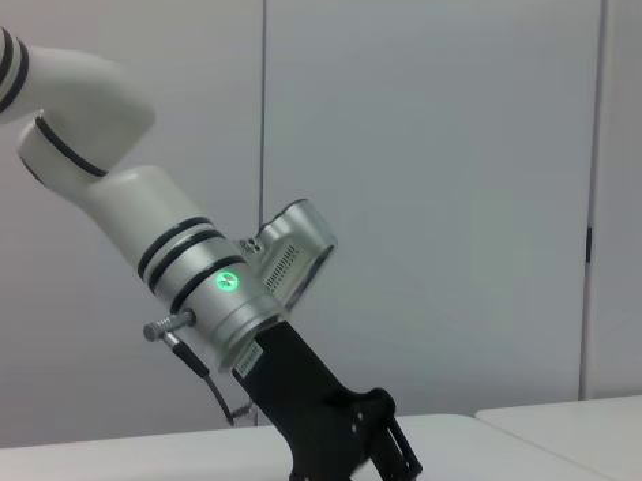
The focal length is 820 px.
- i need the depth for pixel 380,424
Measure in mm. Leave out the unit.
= 514
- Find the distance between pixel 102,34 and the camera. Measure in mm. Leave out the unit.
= 1016
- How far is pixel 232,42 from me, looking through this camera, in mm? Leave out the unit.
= 1024
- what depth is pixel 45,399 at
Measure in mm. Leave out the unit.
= 1055
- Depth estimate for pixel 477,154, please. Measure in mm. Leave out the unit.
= 1010
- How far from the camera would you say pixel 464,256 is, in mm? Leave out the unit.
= 1019
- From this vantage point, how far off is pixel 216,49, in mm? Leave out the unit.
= 1026
